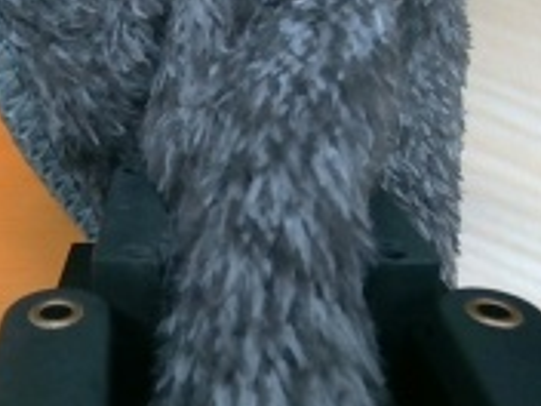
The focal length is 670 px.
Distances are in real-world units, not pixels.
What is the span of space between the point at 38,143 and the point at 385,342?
2.11 inches

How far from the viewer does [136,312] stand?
0.076m

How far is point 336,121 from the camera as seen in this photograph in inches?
3.22

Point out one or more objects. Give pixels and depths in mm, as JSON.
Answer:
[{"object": "cloth", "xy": [250, 256], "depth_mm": 74}]

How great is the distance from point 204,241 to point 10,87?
37 millimetres

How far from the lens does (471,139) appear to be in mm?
256

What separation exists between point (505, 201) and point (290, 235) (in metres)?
0.186

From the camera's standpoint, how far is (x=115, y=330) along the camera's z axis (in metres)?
0.073

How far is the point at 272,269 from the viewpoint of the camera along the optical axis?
0.073 m

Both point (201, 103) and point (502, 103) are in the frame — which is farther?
point (502, 103)

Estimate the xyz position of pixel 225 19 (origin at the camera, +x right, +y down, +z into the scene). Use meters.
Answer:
(-0.006, -0.025, 0.091)

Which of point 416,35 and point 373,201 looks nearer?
point 373,201

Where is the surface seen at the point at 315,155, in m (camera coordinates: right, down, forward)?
(0.005, -0.006, 0.080)

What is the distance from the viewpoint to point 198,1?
0.092m

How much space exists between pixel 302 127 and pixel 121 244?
2.6cm

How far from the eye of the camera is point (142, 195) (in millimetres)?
88

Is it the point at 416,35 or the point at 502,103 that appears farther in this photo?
the point at 502,103

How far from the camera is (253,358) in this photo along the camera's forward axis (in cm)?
6.9
